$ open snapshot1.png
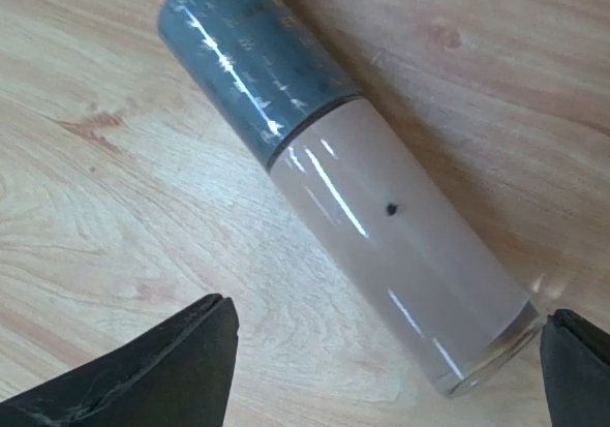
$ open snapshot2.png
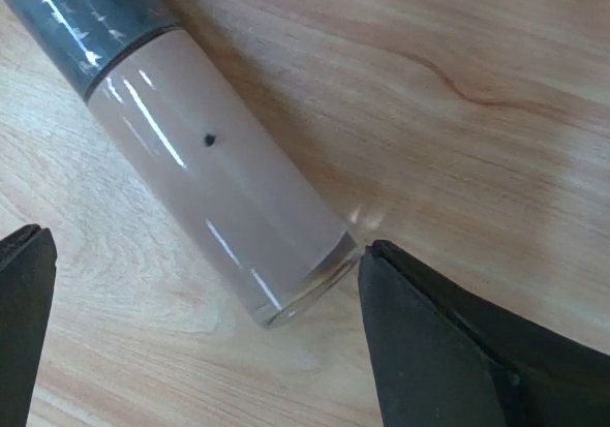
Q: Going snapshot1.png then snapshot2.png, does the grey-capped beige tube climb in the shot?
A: yes
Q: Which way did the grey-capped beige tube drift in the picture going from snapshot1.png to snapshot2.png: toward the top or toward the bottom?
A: toward the top
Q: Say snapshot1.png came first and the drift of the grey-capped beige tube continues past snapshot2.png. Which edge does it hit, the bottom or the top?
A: the top
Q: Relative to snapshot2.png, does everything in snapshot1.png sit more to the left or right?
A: right
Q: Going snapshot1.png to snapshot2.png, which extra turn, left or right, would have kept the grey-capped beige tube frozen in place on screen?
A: left
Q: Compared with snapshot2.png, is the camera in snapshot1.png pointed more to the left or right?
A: left
